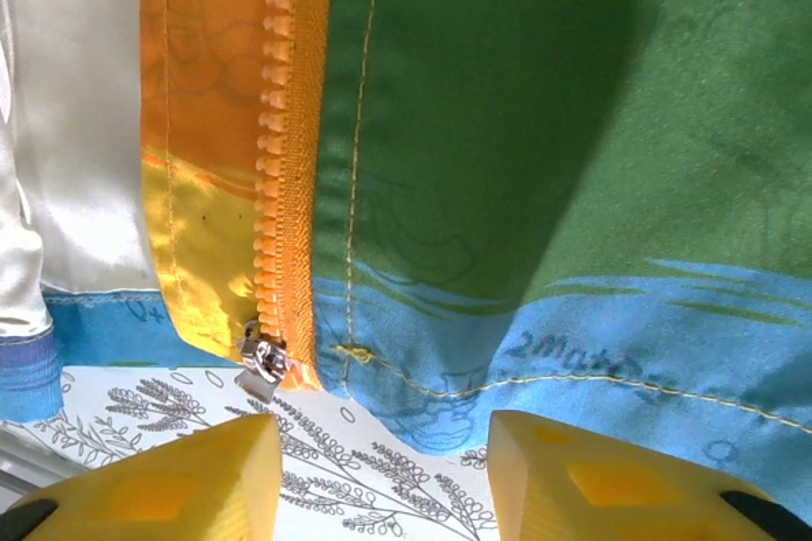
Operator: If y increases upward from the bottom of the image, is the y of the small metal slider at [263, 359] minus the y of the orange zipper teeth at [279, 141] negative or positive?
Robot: Negative
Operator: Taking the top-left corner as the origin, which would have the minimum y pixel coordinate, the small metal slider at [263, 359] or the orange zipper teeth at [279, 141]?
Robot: The orange zipper teeth
